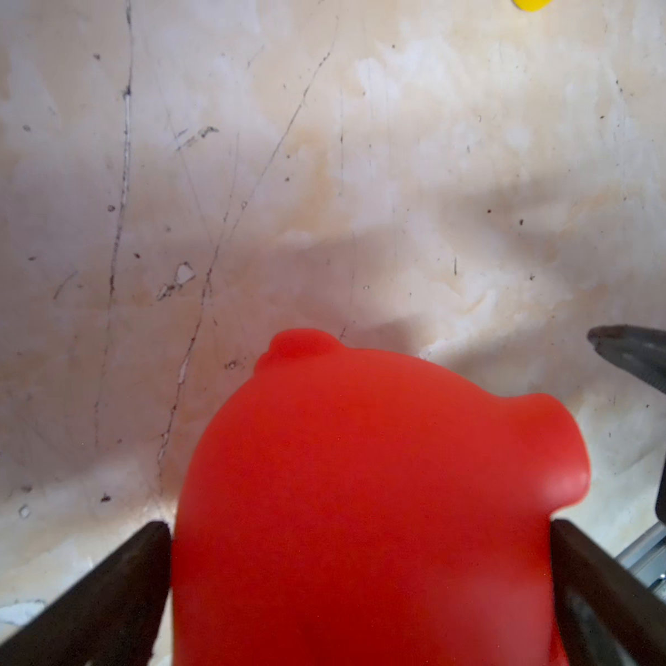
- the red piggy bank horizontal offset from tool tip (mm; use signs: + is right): 4
